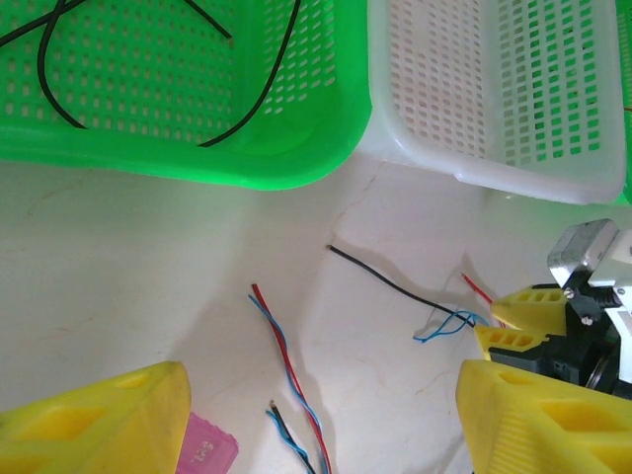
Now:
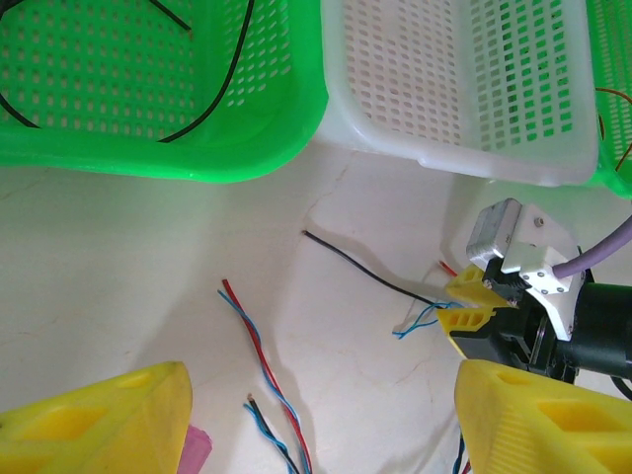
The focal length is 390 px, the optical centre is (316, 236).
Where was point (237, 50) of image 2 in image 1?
[278, 59]
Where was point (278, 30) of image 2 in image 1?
[323, 42]
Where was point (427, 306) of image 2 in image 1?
[447, 316]
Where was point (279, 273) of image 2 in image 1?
[307, 279]
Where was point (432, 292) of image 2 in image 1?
[452, 300]
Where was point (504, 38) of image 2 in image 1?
[532, 55]
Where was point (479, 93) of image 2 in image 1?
[505, 108]
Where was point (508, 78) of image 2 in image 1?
[535, 95]
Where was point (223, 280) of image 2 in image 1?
[253, 285]
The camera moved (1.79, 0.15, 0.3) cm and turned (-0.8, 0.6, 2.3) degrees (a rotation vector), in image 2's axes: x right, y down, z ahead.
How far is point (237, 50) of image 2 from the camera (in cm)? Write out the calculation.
Same point in image 1: (278, 59)
Lens distortion: small
Without the rotation = (278, 59) rotated by (0.8, -0.6, -2.3) degrees = (266, 54)
Parallax in x = 266 - 237 = 29 px
Pixels from centre = 266 - 316 = -50 px
Depth = (focal length * move right - pixels from centre * move ahead) / parallax = (390 * 1.79 - (-50) * 0.3) / 29 = (698.1 - (-15)) / 29 = 713.1 / 29 = 24.6 cm
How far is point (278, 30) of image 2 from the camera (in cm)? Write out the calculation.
Same point in image 1: (323, 42)
Lens distortion: small
Without the rotation = (323, 42) rotated by (0.8, -0.6, -2.3) degrees = (311, 35)
Parallax in x = 311 - 278 = 33 px
Pixels from centre = 311 - 316 = -5 px
Depth = (focal length * move right - pixels from centre * move ahead) / parallax = (390 * 1.79 - (-5) * 0.3) / 33 = (698.1 - (-1.5)) / 33 = 699.6 / 33 = 21.2 cm
